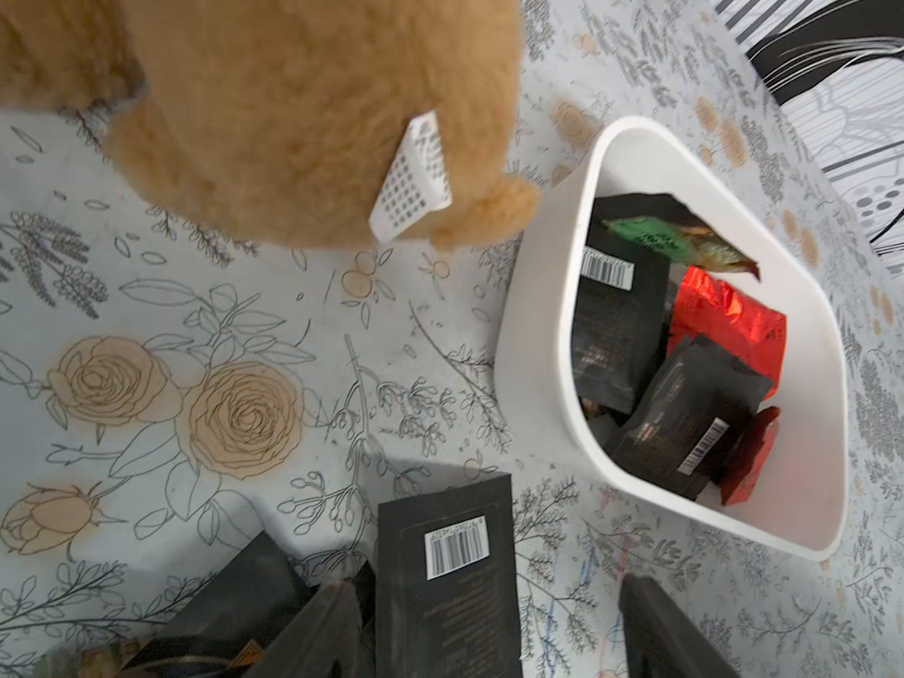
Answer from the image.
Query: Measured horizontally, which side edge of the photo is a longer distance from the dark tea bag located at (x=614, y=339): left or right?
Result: Left.
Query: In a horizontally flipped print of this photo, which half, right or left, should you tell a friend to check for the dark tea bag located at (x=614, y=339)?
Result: Left.
